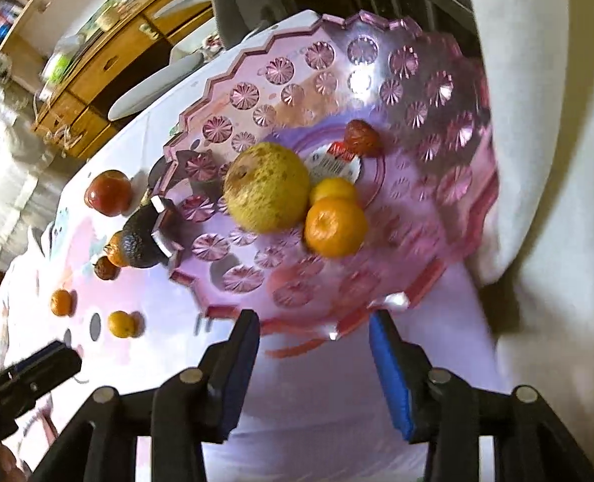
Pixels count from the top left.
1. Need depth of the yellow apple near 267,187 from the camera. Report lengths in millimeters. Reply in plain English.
Along the camera's viewing axis, the yellow apple near 267,187 is 204 mm out.
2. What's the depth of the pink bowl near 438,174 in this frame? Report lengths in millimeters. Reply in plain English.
Measured from the camera, the pink bowl near 438,174 is 187 mm away.
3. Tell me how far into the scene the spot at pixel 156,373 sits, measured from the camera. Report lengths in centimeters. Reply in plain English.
Relative to the camera, the spot at pixel 156,373 sits at a depth of 27.5 cm.
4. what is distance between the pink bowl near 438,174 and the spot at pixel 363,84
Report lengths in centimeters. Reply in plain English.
The actual distance between the pink bowl near 438,174 and the spot at pixel 363,84 is close to 11.8 cm.
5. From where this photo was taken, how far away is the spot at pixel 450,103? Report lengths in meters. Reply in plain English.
The spot at pixel 450,103 lies at roughly 0.182 m from the camera.
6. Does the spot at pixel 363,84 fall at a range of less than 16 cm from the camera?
Nope.
